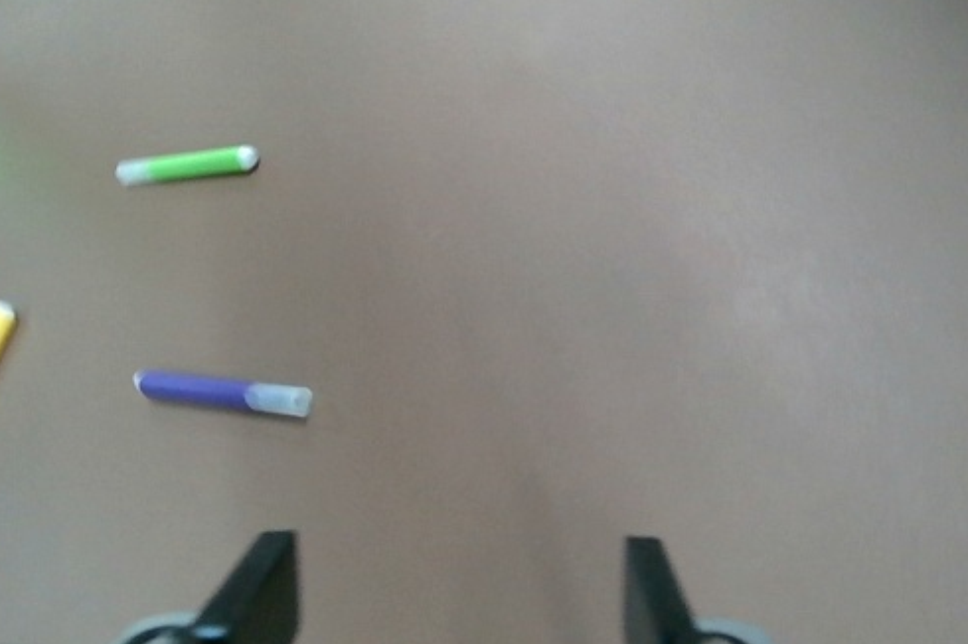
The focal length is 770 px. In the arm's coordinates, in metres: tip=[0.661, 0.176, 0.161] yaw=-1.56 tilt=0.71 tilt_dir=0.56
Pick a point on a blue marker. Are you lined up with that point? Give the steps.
Blue marker: at (159, 386)
Where the gripper would land if lowered vertically: (658, 616)
Error right in the picture: about -0.285 m
Error up in the picture: about 0.138 m
Picture right, in the arm's axes = (cos(yaw), sin(yaw)) = (cos(-1.56), sin(-1.56)) = (0.011, -1.000)
Picture up, in the arm's axes = (-sin(yaw), cos(yaw)) = (1.000, 0.011)
Move = error right * picture right + error up * picture up = -0.285 * (0.011, -1.000) + 0.138 * (1.000, 0.011) = (0.135, 0.287) m
Target = tip + move = (0.661, 0.176) + (0.135, 0.287) = (0.796, 0.463) m
Distance to move = sqrt(0.135^2 + 0.287^2) = 0.317 m
Lined up (within 0.02 m)? 0.317 >= 0.02, so no
